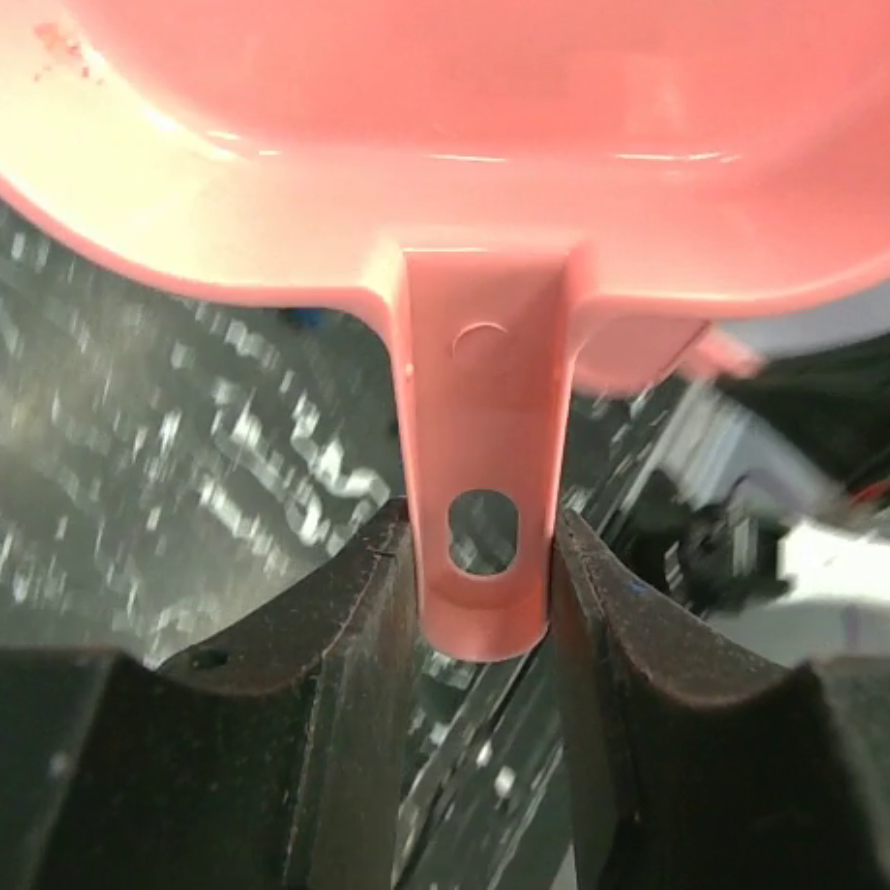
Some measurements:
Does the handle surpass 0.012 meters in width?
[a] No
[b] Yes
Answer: b
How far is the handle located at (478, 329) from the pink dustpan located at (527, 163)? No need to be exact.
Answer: 0.03 meters
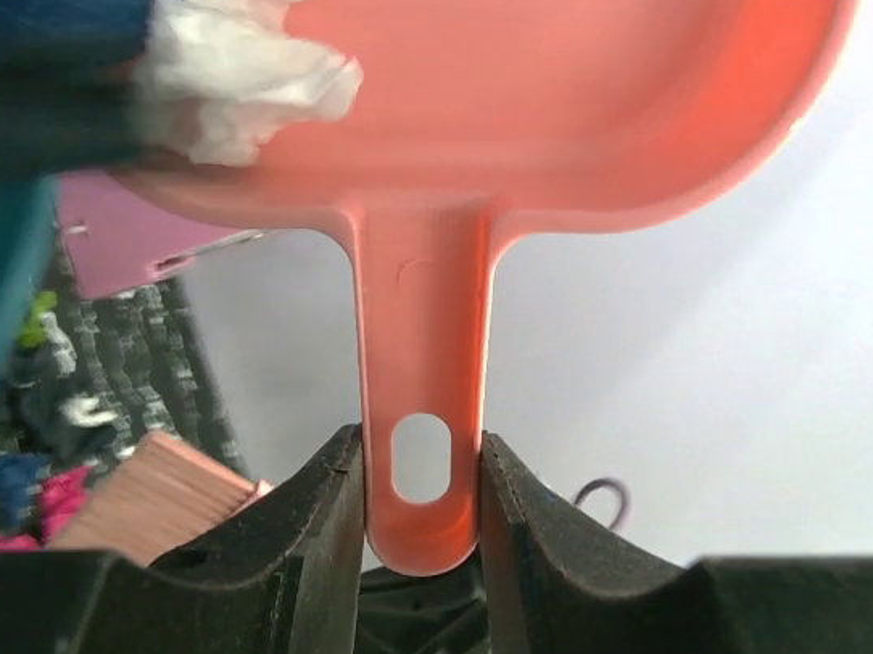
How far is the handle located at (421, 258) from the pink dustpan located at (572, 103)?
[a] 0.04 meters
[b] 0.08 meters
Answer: a
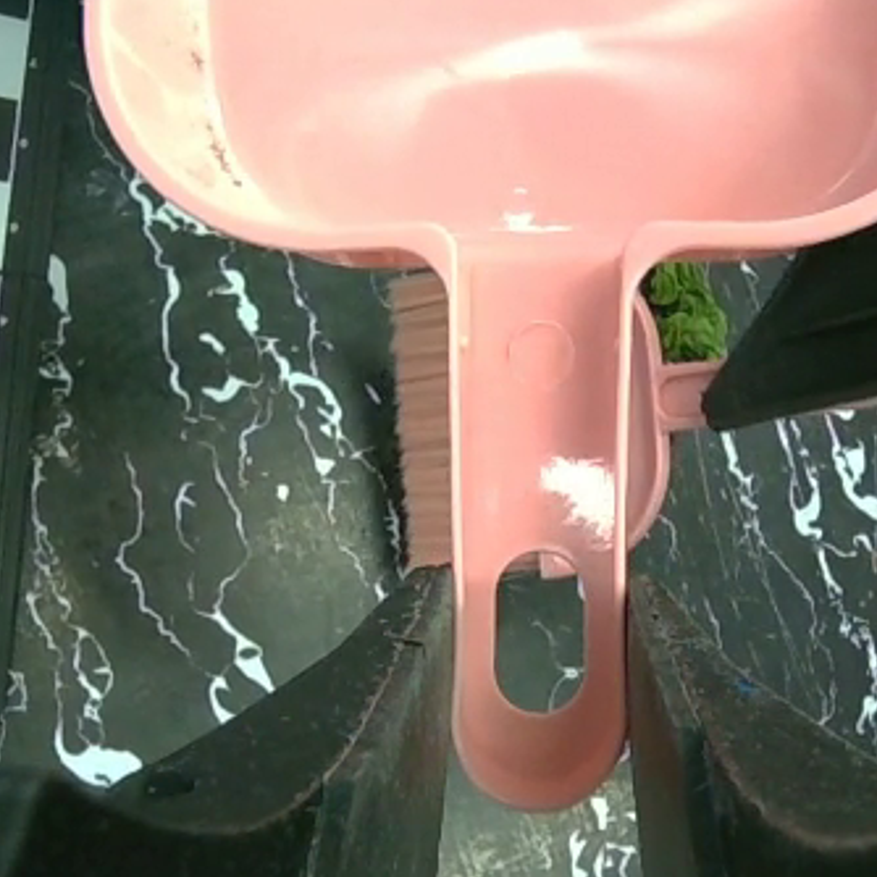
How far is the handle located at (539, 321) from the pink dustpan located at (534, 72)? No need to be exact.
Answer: 0.05 meters
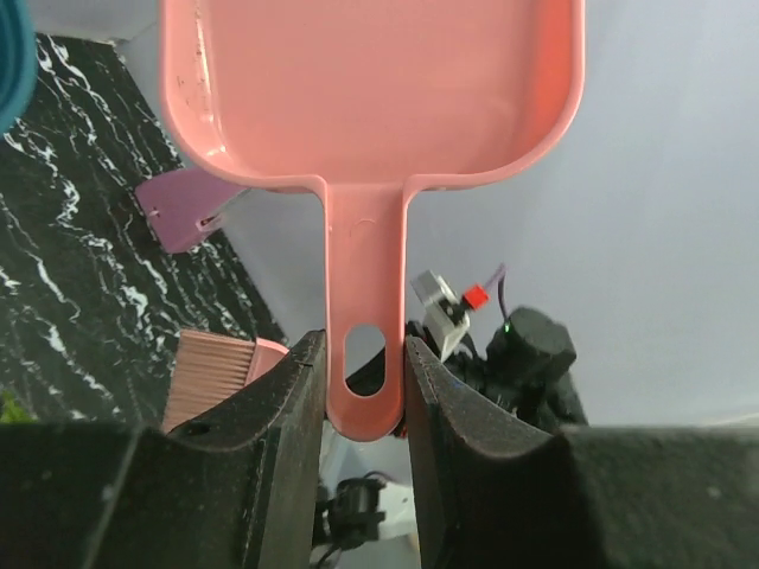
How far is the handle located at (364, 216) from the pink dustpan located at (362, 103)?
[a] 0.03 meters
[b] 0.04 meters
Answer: b
